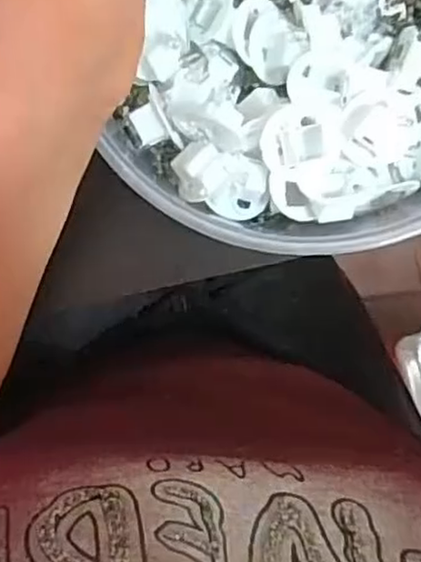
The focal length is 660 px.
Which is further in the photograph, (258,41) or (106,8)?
(258,41)

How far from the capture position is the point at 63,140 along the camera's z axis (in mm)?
235

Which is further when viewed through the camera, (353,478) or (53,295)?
(53,295)

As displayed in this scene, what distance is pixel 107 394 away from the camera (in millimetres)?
372

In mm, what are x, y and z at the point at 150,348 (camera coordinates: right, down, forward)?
(-41, 44, 430)

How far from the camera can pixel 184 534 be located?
229 mm

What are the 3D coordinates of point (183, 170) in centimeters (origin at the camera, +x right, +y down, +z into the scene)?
(-1.4, -5.1, 30.2)

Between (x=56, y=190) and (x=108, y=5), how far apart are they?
0.08m

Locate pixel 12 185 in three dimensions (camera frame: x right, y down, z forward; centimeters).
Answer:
(-7.3, -3.5, 23.2)

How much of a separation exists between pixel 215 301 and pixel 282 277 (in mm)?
56

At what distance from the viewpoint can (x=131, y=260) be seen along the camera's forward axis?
42.8cm

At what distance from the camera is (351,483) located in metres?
0.27

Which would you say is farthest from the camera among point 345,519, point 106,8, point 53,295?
point 53,295

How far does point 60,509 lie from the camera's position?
0.23 metres

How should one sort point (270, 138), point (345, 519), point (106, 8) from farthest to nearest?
point (270, 138) → point (345, 519) → point (106, 8)

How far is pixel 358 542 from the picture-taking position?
0.24m

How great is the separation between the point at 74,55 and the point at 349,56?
0.15 metres

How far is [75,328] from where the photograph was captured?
16.08 inches

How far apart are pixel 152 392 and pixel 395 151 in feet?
0.60

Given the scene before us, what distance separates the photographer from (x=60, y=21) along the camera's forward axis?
0.21m

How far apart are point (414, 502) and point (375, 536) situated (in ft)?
0.09

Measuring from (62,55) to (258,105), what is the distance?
120 mm
